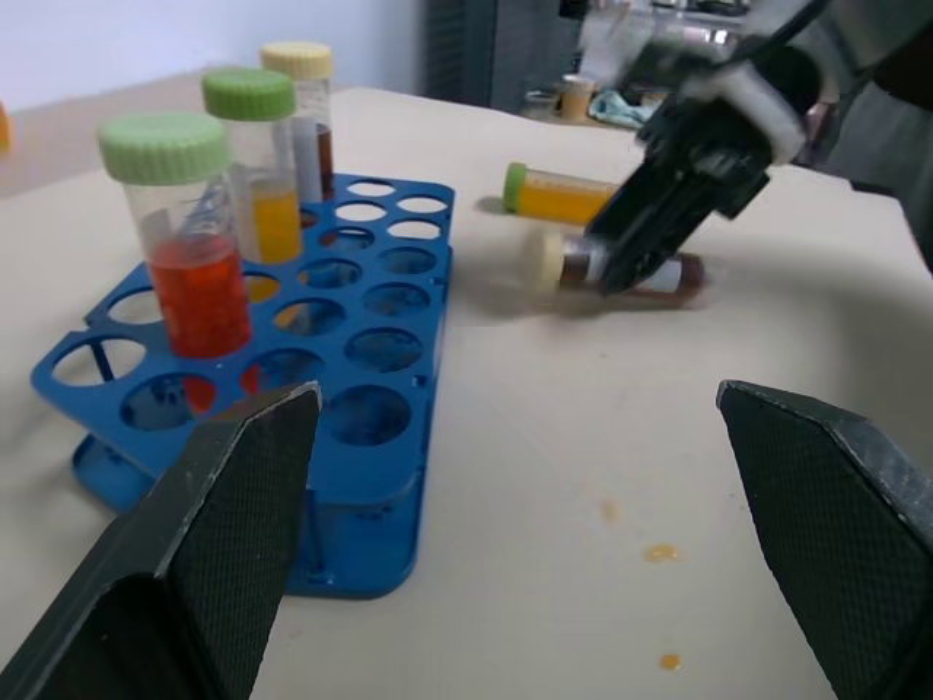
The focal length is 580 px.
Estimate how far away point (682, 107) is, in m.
0.260
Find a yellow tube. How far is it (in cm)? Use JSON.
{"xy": [573, 193], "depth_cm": 41.6}
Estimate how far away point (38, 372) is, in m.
0.185
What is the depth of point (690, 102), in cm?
25.8
